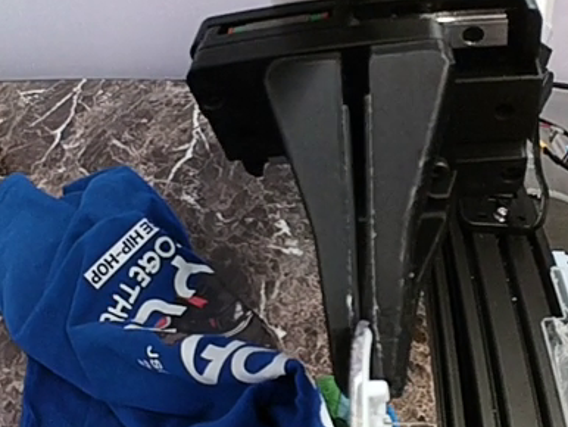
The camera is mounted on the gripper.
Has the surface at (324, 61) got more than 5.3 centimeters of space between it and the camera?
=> Yes
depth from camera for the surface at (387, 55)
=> 11.6 centimeters
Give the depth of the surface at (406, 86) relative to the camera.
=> 11.2 centimeters
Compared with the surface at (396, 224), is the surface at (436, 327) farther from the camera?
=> Yes
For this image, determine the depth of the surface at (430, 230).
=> 13.9 centimeters
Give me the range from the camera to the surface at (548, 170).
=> 45.9 centimeters
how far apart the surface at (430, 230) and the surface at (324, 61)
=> 5.6 centimeters
